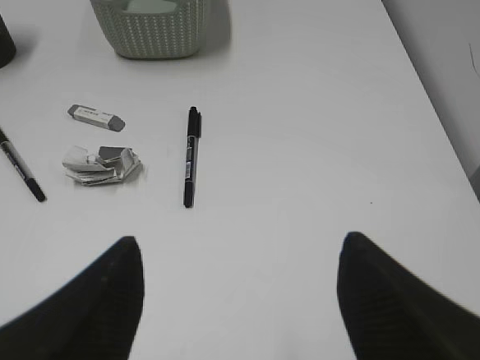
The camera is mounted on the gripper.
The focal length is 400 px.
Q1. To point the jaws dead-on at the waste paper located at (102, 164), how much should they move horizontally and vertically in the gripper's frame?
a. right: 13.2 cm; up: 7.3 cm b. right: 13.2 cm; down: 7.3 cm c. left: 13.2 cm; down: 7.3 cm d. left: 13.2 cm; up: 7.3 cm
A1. c.

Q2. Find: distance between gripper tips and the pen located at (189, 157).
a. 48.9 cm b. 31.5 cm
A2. b.

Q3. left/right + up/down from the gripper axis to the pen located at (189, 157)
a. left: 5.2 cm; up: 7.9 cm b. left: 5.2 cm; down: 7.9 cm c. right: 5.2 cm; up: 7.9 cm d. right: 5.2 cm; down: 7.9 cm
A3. b.

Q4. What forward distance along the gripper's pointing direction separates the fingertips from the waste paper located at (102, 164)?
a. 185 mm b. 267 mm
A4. b.

